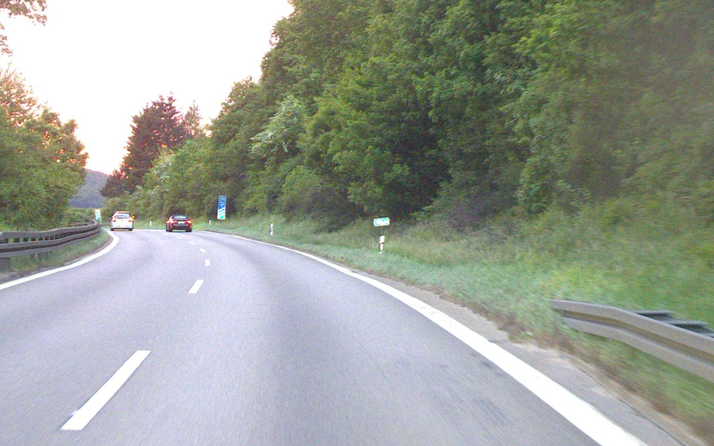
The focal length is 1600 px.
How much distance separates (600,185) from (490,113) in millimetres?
13069

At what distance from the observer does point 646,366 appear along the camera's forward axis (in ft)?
46.6

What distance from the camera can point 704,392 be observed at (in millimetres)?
11808

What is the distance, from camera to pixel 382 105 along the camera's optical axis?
228ft

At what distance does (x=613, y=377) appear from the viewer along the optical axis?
47.4ft

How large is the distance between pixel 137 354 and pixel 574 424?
642 centimetres

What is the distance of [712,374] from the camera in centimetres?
1106

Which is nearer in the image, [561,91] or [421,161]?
[561,91]

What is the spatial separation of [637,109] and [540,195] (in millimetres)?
9352

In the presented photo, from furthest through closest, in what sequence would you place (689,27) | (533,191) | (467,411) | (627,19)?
1. (533,191)
2. (627,19)
3. (689,27)
4. (467,411)

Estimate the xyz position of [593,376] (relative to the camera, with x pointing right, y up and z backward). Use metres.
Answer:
(2.29, -1.48, -15.59)

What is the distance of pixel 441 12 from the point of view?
62.9m

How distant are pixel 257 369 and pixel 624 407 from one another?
155 inches

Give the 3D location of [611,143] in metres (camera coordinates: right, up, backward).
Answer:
(6.76, 2.10, -42.75)

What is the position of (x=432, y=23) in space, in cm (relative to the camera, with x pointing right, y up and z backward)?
(300, 788, -6382)

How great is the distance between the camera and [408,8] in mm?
67656

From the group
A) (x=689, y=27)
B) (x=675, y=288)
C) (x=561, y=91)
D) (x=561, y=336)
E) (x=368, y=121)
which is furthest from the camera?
(x=368, y=121)

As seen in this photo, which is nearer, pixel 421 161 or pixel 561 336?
pixel 561 336

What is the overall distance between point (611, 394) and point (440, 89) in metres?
43.7

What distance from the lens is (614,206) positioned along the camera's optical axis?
39843 millimetres

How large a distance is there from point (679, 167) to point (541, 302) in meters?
12.7

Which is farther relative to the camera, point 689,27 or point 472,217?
point 472,217

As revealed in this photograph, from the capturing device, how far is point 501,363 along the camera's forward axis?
16715 mm
